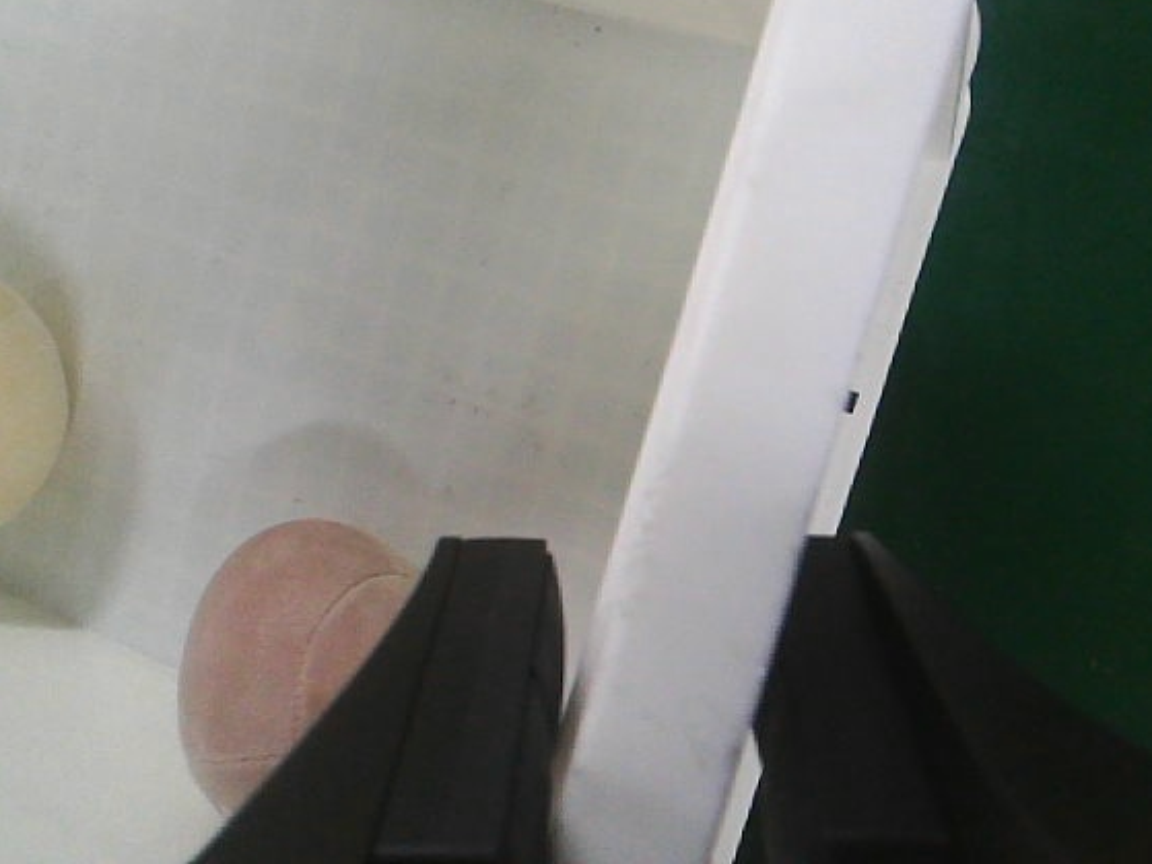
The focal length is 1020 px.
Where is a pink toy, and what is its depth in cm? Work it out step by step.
Pixel: (281, 658)
Endpoints: (185, 751), (357, 529)
Size in pixels = sqrt((357 - 185)^2 + (751 - 529)^2) = 281 px
Actual size ≈ 7.6 cm
Depth = focal length * actual size / size in pixels = 1020 * 7.6 / 281 = 27.6 cm
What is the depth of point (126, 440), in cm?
36.2
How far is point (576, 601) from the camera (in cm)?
30.4
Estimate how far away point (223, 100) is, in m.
0.36
